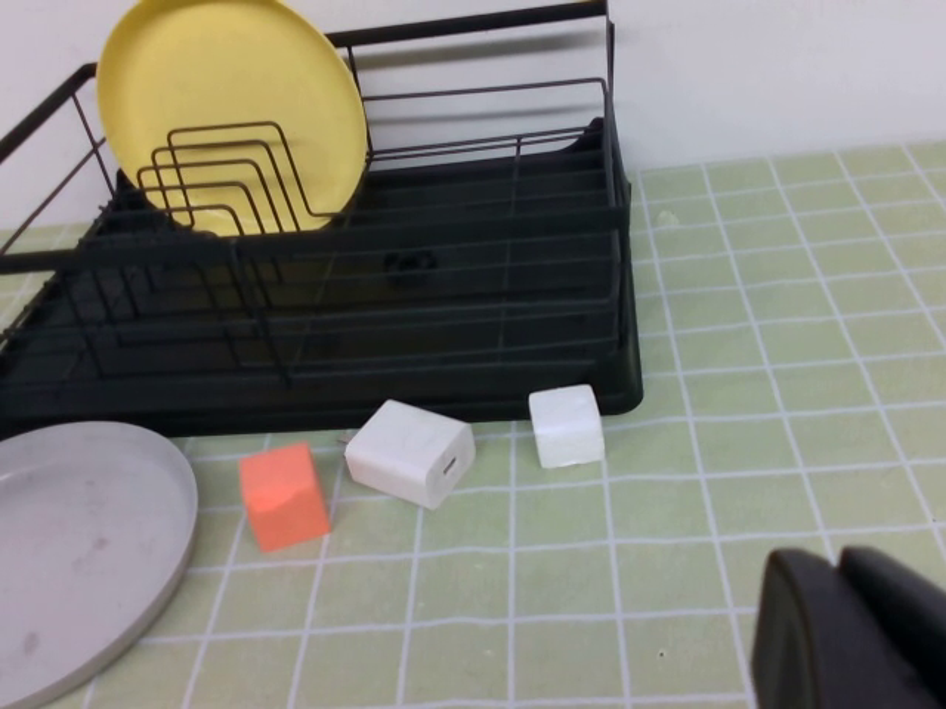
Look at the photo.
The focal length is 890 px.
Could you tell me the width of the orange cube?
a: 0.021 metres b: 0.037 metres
b
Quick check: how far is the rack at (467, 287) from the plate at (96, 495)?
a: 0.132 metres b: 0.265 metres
b
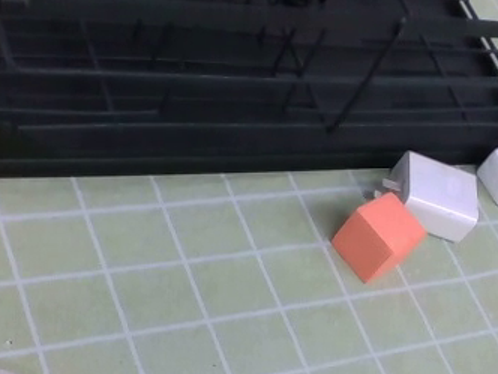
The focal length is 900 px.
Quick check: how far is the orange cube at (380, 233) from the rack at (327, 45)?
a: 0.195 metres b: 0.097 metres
a
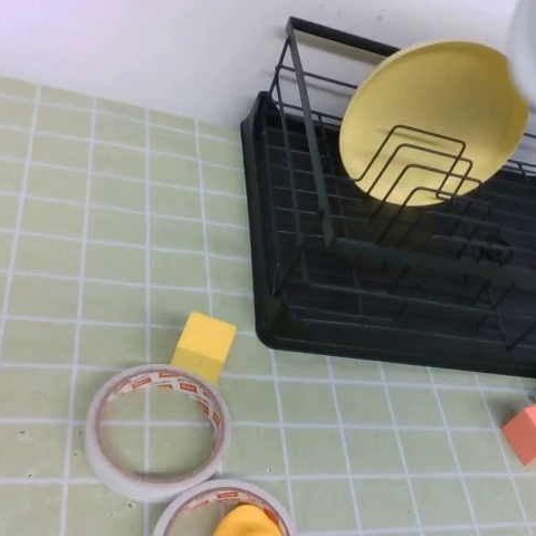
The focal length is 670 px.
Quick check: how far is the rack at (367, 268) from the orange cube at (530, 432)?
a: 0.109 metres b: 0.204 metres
b
